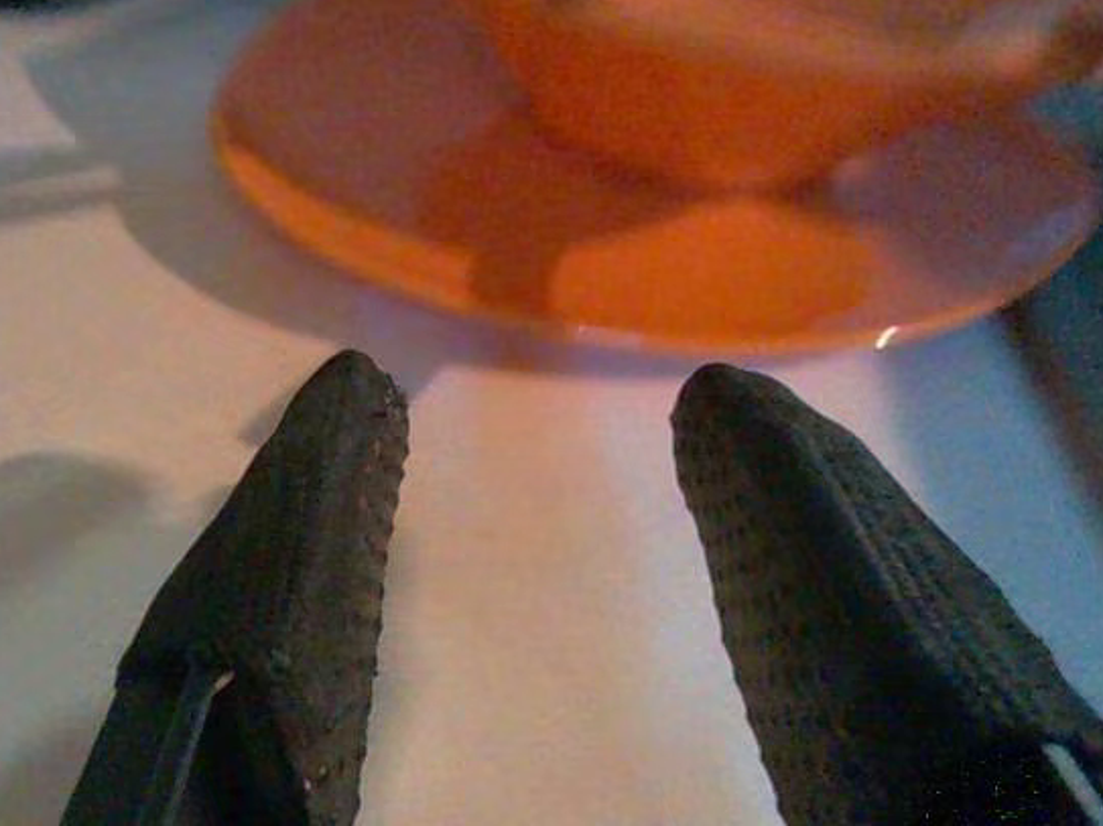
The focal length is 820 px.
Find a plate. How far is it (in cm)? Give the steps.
Location: (413, 212)
Edge pixels: (221, 85), (1029, 285)
Apparent size = √((1029 - 221)² + (285 - 85)²) = 832 px
Physical size ≈ 20.0 cm
Depth = focal length × physical size / apparent size = 820 × 20.0 / 832 = 19.7 cm
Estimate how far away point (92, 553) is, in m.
0.13
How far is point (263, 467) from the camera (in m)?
0.07
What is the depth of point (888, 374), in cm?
18.0
